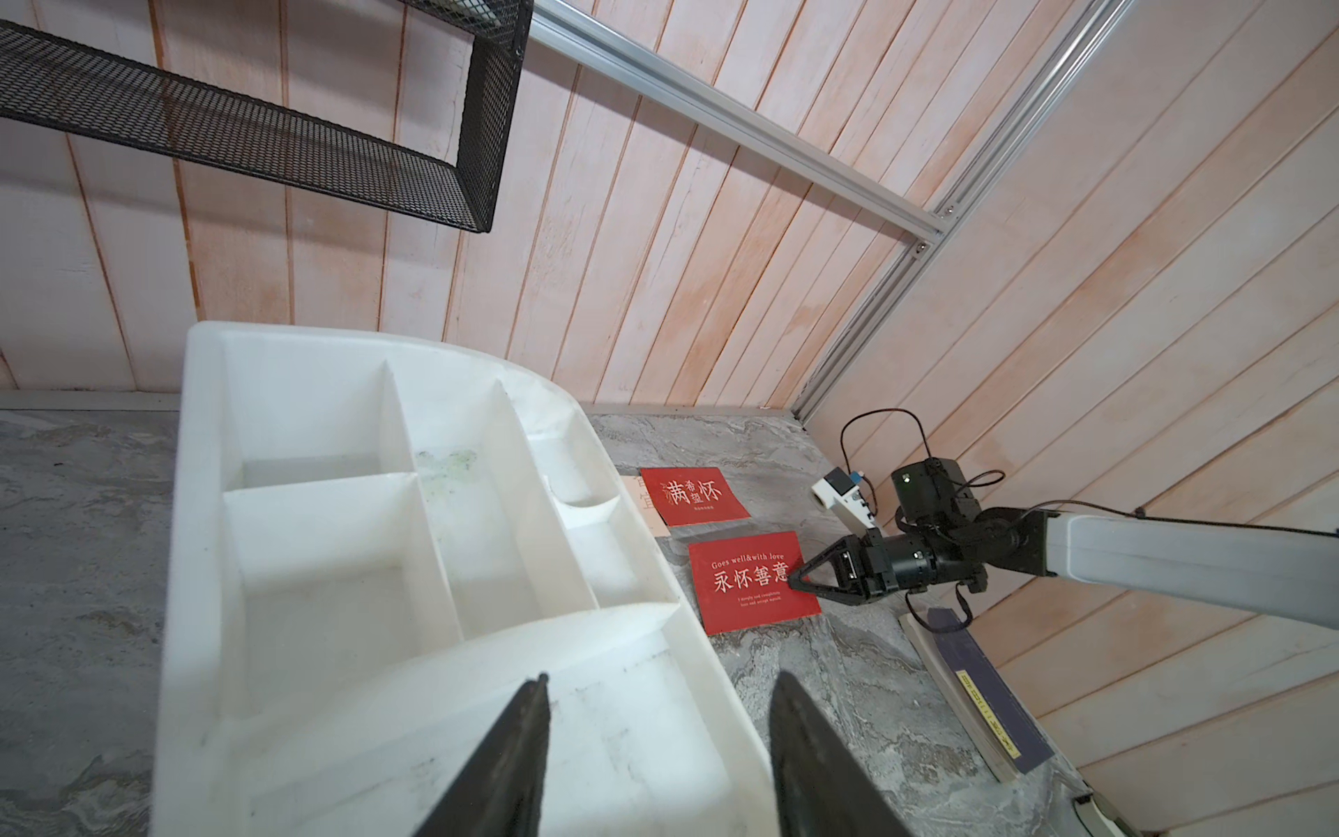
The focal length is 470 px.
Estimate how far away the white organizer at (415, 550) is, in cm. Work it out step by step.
Actual size ≈ 17.2 cm
Opposite edges: (169, 579), (673, 579)
Size in the image = 673 - 169 = 504 px
Distance from the camera = focal length × actual size / size in the image = 470 × 17.2 / 504 = 16.0 cm
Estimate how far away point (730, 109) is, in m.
0.462
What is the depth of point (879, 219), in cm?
71.5
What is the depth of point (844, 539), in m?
0.519
